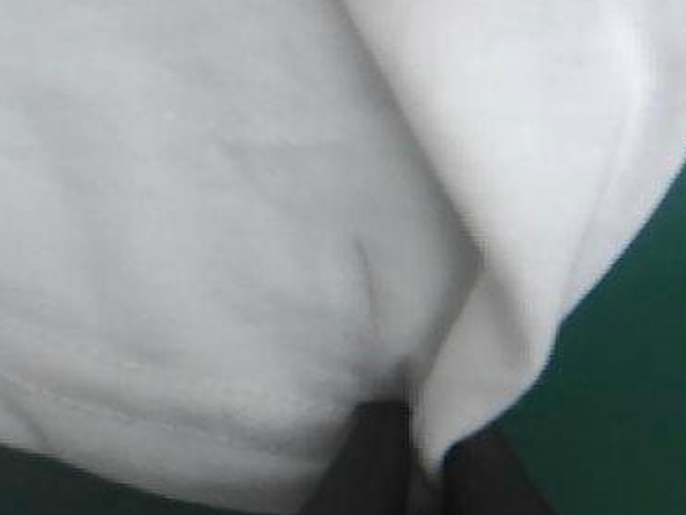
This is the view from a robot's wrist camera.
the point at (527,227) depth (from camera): 9.7 cm
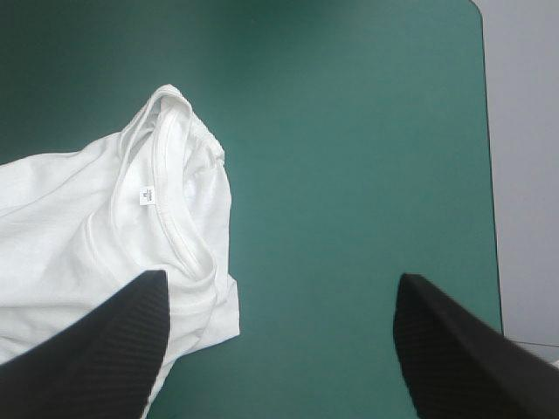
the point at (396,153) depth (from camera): 47.4 cm
